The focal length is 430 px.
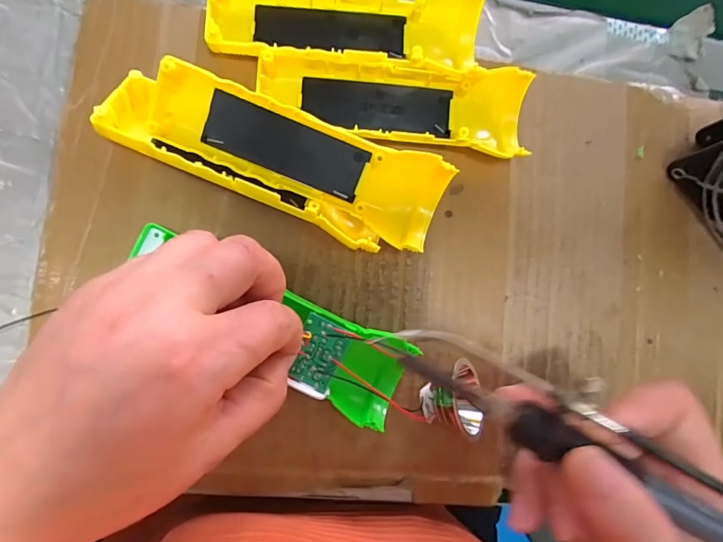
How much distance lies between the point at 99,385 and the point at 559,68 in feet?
1.086

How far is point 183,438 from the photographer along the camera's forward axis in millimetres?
145

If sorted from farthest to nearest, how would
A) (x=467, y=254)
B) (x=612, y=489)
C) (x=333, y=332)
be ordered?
(x=467, y=254)
(x=333, y=332)
(x=612, y=489)

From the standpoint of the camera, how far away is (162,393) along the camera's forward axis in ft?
0.451

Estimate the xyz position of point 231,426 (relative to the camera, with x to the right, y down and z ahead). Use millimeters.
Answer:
(-53, 63, 175)

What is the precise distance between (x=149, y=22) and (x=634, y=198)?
332mm

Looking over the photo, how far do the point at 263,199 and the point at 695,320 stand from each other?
0.989 feet

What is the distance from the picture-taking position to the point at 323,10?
0.266 metres

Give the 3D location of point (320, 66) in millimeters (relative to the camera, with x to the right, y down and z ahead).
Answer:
(-24, -122, 256)

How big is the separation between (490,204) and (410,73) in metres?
0.095

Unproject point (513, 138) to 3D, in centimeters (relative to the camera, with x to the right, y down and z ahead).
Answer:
(9.9, -8.6, 27.9)

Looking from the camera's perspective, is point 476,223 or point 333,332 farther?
point 476,223

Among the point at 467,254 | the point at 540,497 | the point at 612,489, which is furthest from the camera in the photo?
the point at 467,254

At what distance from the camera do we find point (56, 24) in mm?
253

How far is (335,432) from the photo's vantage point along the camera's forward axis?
0.829ft

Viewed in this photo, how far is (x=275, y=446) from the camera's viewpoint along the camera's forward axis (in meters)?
0.249

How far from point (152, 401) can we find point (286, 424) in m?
0.125

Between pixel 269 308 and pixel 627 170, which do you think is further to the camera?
pixel 627 170

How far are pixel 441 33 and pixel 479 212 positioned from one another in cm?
11.7

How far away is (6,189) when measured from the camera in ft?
0.795

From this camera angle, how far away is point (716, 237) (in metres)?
0.300

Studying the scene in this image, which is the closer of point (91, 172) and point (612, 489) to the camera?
point (612, 489)

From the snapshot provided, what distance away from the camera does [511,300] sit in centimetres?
27.6
